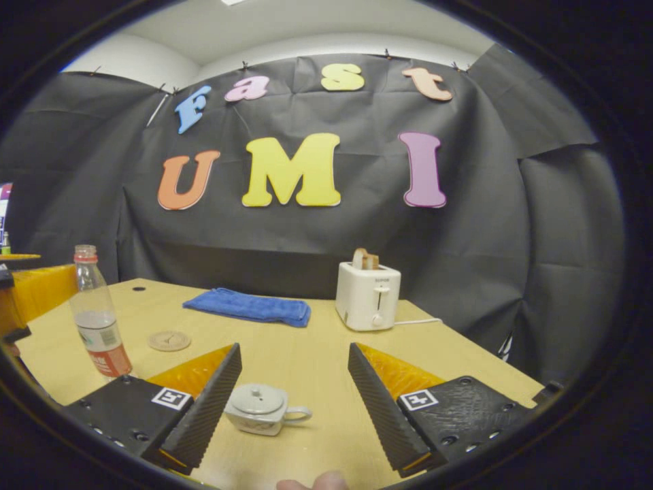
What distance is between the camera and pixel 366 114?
0.762m

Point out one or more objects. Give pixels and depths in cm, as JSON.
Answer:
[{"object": "teapot", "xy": [262, 408], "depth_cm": 13.8}]

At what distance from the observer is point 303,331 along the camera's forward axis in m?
0.485

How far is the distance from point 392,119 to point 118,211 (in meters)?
1.597

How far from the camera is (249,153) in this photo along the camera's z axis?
82.5 centimetres

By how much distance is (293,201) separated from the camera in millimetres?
780

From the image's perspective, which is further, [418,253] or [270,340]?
[418,253]

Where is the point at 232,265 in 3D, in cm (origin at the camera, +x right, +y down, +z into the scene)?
(-35.6, 8.4, 79.6)

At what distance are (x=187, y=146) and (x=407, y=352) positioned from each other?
4.335 ft

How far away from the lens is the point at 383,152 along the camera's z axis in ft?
2.404

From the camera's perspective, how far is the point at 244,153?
831 millimetres

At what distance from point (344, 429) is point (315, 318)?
1.371 feet

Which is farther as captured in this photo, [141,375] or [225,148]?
[225,148]

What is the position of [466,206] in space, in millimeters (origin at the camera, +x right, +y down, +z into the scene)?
(514, -169, 690)

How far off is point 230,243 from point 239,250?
0.165ft

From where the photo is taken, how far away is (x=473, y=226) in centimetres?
68.8

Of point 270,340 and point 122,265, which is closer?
point 270,340

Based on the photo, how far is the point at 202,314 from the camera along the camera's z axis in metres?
0.499
